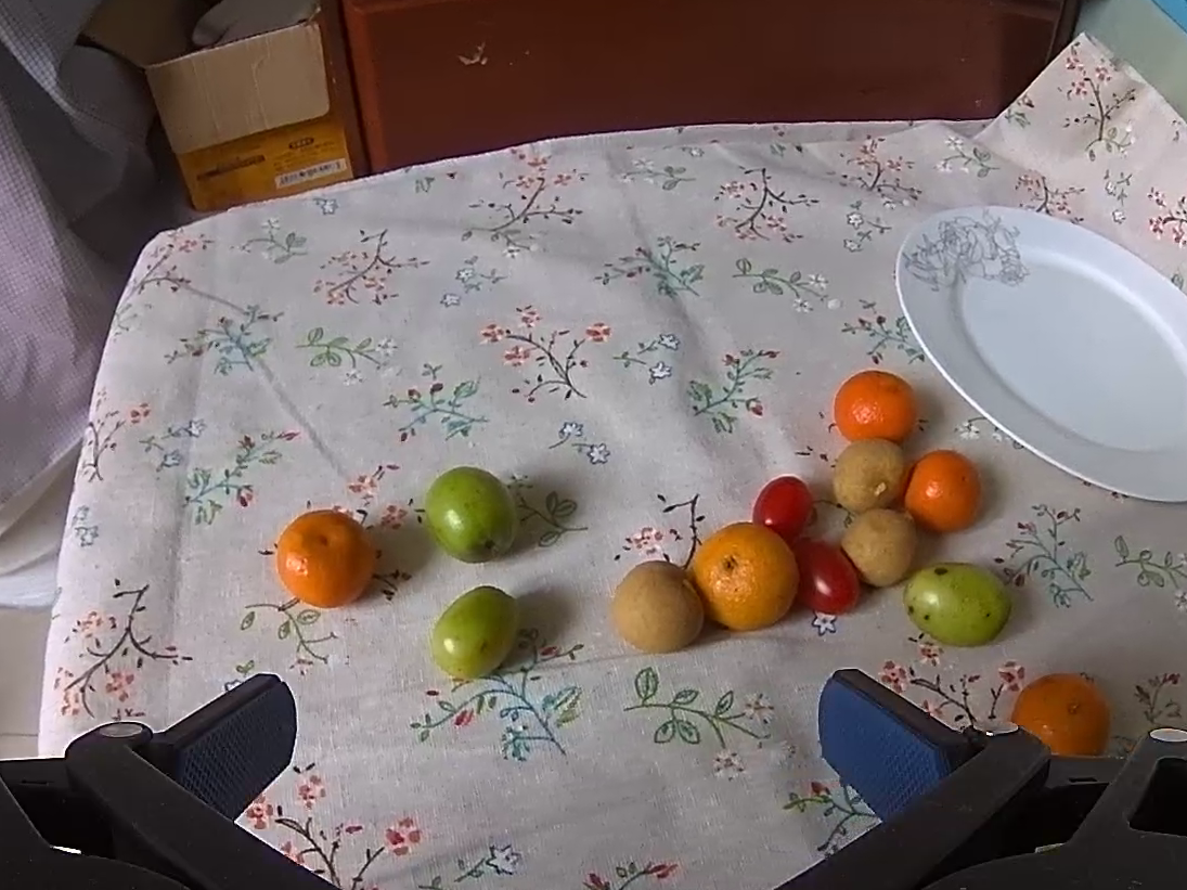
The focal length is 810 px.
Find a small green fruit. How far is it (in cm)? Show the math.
Location: (476, 629)
Endpoints: (441, 668), (512, 597)
Span in the image = sqrt((512 - 441)^2 + (668 - 597)^2) = 100 px
Physical span ≈ 3.1 cm
Distance from the camera = focal length * physical span / span in the image = 810 * 3.1 / 100 = 25.1 cm
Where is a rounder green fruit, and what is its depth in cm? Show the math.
Location: (469, 506)
Endpoints: (470, 467), (470, 562)
Span in the image = 562 - 467 = 95 px
Physical span ≈ 3.1 cm
Distance from the camera = focal length * physical span / span in the image = 810 * 3.1 / 95 = 26.4 cm
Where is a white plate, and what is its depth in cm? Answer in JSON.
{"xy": [1047, 325], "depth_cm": 34.8}
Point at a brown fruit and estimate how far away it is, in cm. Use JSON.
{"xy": [879, 541], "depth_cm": 25.3}
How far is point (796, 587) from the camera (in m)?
0.25
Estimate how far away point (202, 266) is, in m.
0.39
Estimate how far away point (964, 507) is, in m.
0.27
